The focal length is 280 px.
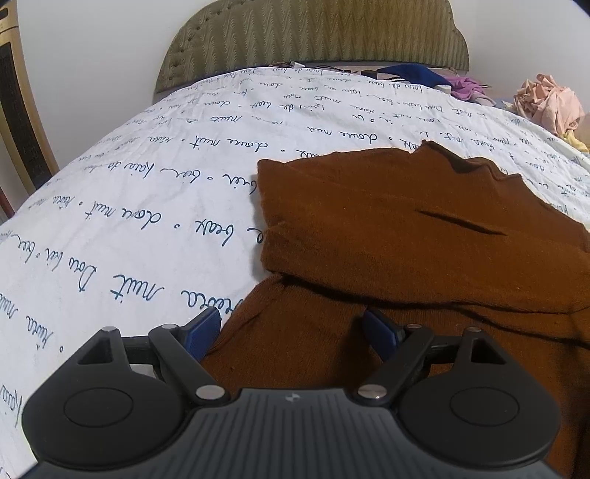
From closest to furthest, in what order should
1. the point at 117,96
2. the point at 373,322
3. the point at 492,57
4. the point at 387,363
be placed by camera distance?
1. the point at 387,363
2. the point at 373,322
3. the point at 117,96
4. the point at 492,57

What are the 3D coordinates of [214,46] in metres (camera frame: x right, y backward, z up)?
(-0.268, -0.748, 0.687)

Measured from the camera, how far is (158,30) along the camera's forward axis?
0.631m

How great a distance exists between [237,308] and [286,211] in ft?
0.256

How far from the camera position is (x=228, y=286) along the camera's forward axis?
0.181 m

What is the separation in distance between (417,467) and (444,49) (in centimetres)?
207.1

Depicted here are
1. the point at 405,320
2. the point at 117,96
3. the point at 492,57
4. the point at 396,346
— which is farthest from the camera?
the point at 492,57

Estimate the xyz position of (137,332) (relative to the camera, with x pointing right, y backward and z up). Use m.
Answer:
(-0.100, -0.153, -0.057)

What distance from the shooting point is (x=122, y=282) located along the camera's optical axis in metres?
0.178

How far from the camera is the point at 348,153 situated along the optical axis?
0.970 ft

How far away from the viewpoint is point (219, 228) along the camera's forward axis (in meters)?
0.218

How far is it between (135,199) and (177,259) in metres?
0.099

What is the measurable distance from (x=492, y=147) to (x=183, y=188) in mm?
463

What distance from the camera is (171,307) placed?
0.168 metres

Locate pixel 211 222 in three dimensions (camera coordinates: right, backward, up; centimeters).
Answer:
(-6.7, -22.1, 1.9)

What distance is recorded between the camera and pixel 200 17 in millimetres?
653

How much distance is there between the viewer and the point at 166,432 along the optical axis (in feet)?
0.141

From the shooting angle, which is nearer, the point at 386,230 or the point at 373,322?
the point at 373,322

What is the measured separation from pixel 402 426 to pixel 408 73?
3.708 ft

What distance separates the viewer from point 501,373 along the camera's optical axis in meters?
0.054

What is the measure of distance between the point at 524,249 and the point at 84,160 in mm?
578

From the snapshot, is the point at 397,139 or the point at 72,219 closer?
the point at 72,219

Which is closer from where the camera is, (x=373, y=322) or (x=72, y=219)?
(x=373, y=322)
